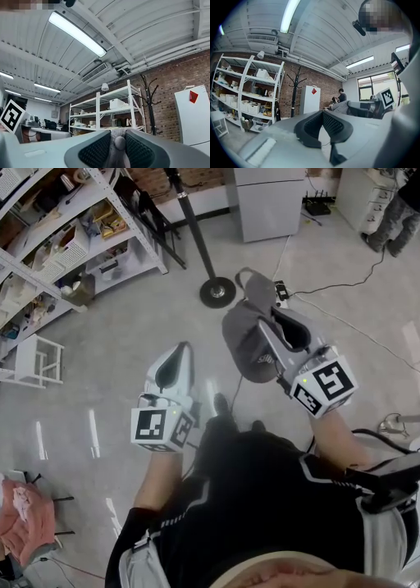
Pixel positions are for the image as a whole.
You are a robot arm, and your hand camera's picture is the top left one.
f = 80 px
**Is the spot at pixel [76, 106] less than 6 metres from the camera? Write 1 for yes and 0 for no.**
1

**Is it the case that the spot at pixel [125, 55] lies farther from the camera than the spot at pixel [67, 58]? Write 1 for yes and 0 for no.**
0

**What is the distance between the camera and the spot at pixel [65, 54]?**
2.05 metres

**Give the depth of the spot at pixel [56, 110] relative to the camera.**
6.01 metres

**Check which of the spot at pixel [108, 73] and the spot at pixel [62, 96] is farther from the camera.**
the spot at pixel [62, 96]

